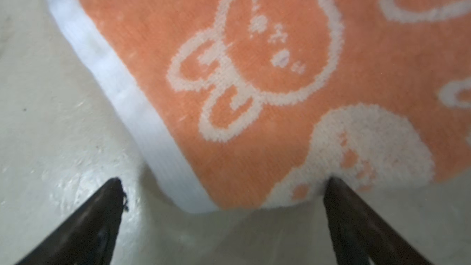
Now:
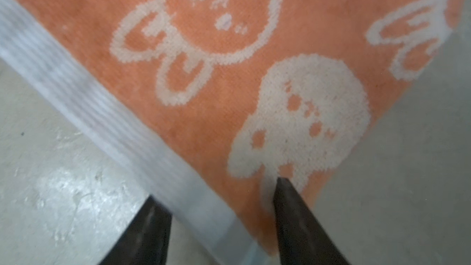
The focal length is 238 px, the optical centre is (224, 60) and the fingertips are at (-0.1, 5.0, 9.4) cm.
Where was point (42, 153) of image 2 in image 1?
[44, 126]
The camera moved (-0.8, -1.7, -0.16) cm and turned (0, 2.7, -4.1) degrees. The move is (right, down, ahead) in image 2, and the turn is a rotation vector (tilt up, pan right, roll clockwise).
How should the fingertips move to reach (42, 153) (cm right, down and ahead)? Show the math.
Match in image 1: (44, 126)
Lens distortion: small
Corrected for the turn = (44, 126) rotated by (0, -2.7, 4.1) degrees = (21, 115)
Parallax in y = 115 - 153 = -38 px
Pixels from centre = 115 - 60 = 55 px
Depth = (focal length * move down - pixels from centre * move ahead) / parallax = (238 * (-1.7) - 55 * (-0.16)) / (-38) = (-404.6 - (-8.8)) / (-38) = -395.8 / (-38) = 10.4 cm
Right of the camera ≈ -8.0 cm
Down from the camera ≈ 3.8 cm
Offset = (right, down, depth) - fingertips = (-8.0, 3.8, 10.4) - (-0.1, 5.0, 9.4) = (-7.9, -1.2, 1.0) cm
Would the fingertips close on that exact spot? no
